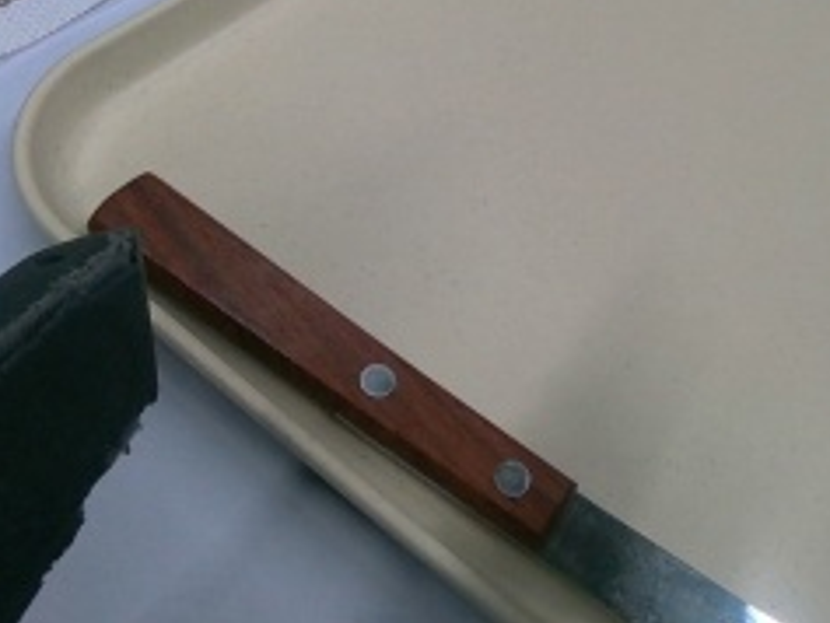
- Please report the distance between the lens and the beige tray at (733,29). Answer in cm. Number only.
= 22.3
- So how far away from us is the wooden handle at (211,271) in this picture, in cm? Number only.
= 13.6
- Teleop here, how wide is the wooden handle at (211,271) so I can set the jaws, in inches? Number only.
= 0.5
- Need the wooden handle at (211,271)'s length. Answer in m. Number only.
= 0.097
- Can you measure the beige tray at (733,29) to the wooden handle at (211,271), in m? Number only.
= 0.166
